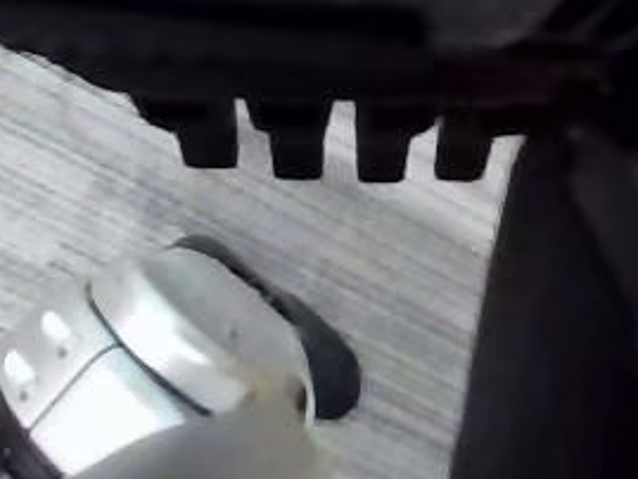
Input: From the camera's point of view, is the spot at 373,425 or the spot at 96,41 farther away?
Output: The spot at 373,425
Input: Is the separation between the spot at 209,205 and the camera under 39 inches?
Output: Yes
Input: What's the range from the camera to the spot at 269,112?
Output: ~4.5 inches
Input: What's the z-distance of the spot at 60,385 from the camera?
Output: ~9.0 inches
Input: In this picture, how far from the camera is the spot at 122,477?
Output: ~5.2 inches
